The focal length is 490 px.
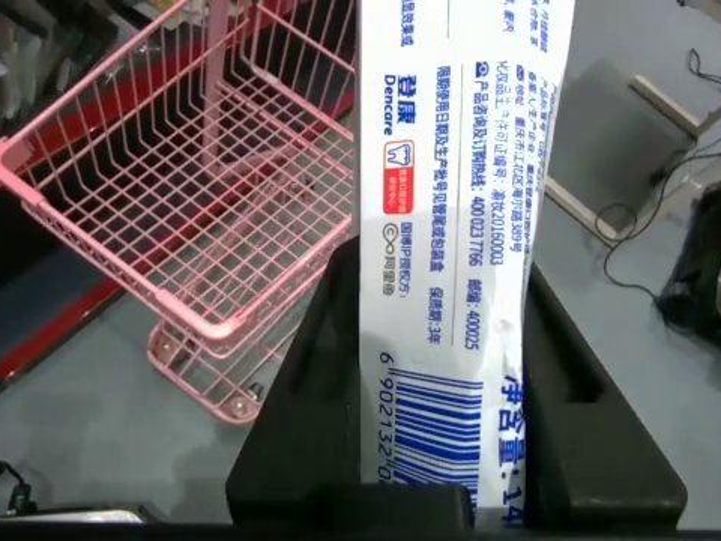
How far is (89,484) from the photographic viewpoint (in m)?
1.05

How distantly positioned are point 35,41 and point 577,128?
1573 millimetres

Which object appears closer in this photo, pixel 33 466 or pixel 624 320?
pixel 33 466

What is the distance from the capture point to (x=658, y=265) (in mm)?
1519

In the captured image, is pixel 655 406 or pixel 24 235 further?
pixel 655 406

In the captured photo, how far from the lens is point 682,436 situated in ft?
4.32

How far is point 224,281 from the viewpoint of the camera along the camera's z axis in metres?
1.25

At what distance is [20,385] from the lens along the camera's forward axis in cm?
108.9

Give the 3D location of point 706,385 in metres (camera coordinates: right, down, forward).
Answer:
(1.000, 0.333, 1.388)

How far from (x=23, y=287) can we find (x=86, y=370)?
0.22 meters

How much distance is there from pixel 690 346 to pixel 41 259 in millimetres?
1716

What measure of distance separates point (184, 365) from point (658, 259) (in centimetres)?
142.1

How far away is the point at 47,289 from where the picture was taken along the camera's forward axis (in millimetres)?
1074

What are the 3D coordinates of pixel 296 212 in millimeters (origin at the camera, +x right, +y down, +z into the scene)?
(-175, -154, 1343)

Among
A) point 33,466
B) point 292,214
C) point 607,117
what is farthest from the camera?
point 607,117

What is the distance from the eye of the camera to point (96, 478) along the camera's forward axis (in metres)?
1.05

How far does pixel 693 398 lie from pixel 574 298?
435 millimetres

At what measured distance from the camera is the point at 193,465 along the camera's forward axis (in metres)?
1.09

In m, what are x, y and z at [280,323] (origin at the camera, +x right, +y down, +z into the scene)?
(-0.196, 0.129, 1.199)

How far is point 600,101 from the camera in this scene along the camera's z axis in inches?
70.70

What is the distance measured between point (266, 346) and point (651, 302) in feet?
3.73

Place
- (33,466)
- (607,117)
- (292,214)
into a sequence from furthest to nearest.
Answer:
1. (607,117)
2. (292,214)
3. (33,466)
